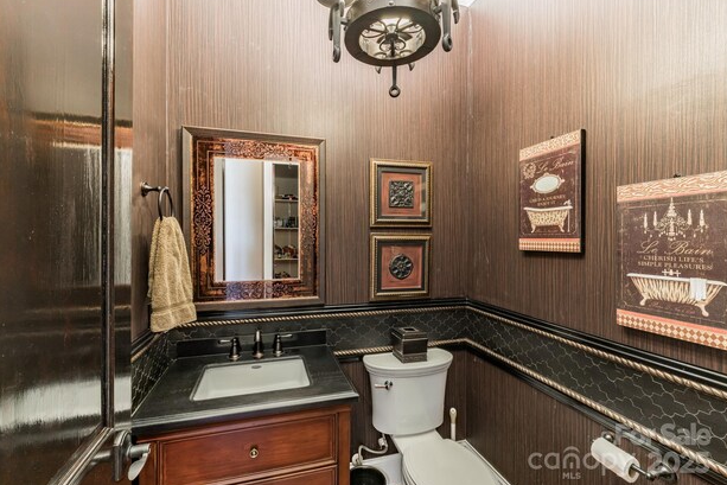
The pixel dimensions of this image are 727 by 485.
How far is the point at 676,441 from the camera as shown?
1029mm

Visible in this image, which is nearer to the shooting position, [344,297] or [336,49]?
[336,49]

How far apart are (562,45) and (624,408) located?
4.65ft

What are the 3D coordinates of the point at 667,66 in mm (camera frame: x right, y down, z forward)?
(940, -545, 1041)

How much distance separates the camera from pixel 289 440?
4.01ft

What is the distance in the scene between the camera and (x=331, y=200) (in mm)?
1743

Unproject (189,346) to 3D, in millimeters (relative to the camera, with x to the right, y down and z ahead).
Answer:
(-838, 499, 1576)

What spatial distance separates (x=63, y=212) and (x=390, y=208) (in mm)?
1478

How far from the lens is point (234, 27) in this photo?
5.25ft

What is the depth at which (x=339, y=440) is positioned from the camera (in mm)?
1283

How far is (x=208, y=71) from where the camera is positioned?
156 cm

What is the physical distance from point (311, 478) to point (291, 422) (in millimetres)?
237

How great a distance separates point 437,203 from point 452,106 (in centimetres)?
58

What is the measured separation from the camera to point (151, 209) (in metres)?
1.32

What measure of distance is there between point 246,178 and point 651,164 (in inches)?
63.0

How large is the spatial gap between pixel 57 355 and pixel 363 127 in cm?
159

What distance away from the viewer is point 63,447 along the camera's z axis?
0.47 m

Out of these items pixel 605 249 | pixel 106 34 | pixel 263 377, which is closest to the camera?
pixel 106 34

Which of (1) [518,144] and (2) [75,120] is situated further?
(1) [518,144]

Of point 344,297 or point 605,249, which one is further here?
point 344,297

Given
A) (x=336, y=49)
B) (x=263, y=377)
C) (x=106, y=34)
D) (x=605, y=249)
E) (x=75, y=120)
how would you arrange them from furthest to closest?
(x=263, y=377) > (x=605, y=249) > (x=336, y=49) > (x=106, y=34) > (x=75, y=120)

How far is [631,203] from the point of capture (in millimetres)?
1129

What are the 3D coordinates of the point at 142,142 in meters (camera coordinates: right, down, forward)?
(-0.80, -0.36, 1.18)
